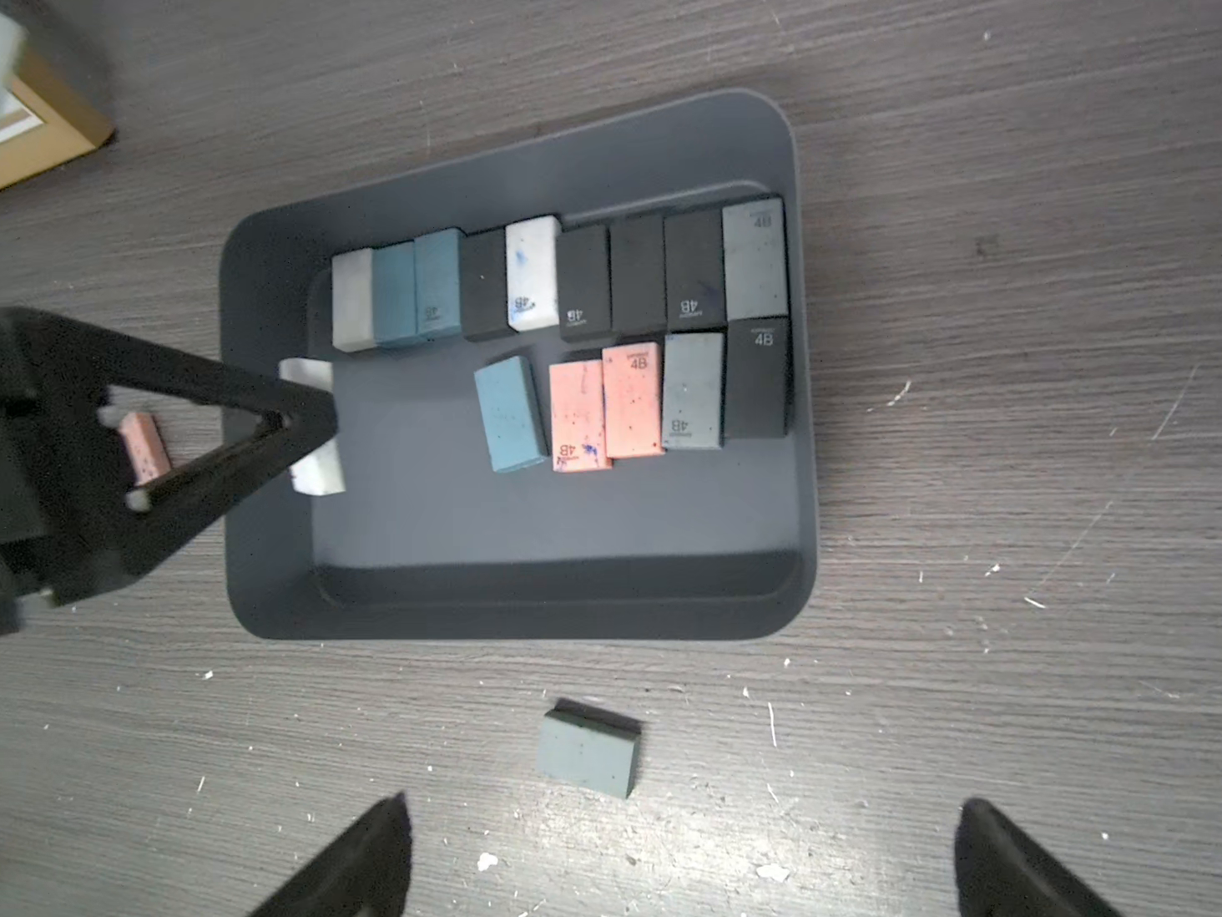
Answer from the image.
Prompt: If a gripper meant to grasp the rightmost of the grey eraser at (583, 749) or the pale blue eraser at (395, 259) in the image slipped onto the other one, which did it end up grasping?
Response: the pale blue eraser

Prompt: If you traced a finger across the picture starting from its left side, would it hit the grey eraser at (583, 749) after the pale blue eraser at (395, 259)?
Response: yes

